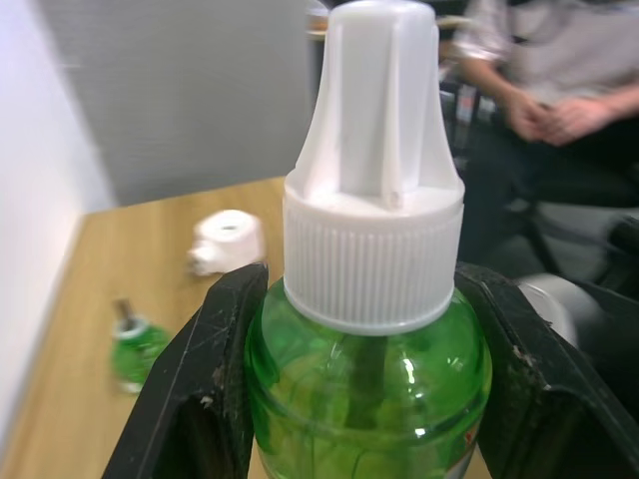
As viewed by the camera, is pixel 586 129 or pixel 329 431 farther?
pixel 586 129

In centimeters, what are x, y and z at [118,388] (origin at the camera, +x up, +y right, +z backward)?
(-11.1, -14.9, -29.2)

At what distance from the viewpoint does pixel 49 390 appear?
0.294 metres

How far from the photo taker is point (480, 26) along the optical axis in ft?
2.914

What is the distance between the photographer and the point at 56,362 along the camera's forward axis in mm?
315

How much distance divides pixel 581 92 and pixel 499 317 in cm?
103.8

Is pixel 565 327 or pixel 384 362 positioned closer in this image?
pixel 384 362

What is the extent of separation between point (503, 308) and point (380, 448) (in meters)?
0.032

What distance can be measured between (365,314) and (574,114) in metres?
0.955

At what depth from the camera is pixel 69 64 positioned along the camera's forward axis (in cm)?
55.9

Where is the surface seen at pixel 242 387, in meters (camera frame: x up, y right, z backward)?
(-0.025, -0.013, -0.066)

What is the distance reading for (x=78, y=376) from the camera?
0.303 m

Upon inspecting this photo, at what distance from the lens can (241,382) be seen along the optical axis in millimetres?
65

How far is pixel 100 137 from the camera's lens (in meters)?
0.631

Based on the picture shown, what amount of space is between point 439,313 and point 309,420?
27mm

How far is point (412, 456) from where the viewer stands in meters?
0.062

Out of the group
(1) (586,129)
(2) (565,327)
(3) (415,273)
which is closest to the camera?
(3) (415,273)

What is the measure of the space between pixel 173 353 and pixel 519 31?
1.054 m

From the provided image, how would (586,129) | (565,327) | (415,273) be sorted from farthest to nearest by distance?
(586,129) → (565,327) → (415,273)

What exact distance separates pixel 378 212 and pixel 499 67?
102.9cm

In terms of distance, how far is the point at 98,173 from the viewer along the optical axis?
0.633 m

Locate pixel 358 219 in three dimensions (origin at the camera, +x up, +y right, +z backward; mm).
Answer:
(3, 6, -55)
